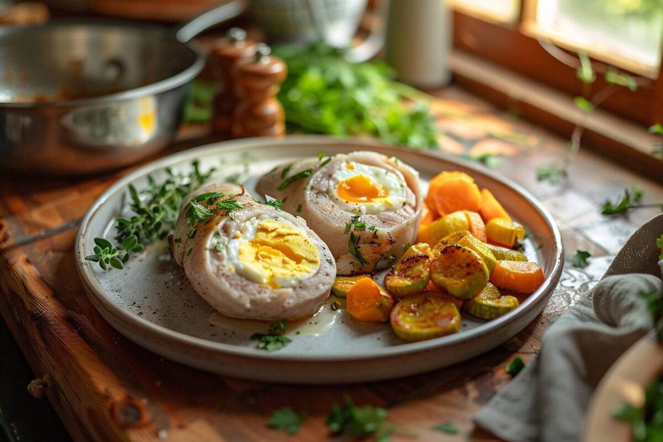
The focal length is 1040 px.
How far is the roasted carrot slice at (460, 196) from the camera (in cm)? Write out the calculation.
Edges: (434, 196), (480, 196)
True size: about 3.1 cm
Apparent size = 480 - 434 = 46 px
Depth = focal length * true size / apparent size = 1040 * 3.1 / 46 = 70.1 cm
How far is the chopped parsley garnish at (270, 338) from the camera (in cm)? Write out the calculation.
Edges: (253, 340), (287, 321)
True size: about 2.2 cm
Apparent size = sqrt((287 - 253)^2 + (340 - 321)^2) = 39 px
Depth = focal length * true size / apparent size = 1040 * 2.2 / 39 = 58.7 cm
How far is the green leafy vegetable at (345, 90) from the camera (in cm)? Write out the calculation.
Edges: (278, 93), (430, 111)
True size: about 13.0 cm
Apparent size = sqrt((430 - 278)^2 + (111 - 93)^2) = 153 px
Depth = focal length * true size / apparent size = 1040 * 13.0 / 153 = 88.4 cm
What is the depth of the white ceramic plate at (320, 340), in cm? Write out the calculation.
Edges: (75, 258), (564, 258)
True size: about 28.3 cm
Apparent size = 564 - 75 = 489 px
Depth = focal length * true size / apparent size = 1040 * 28.3 / 489 = 60.2 cm
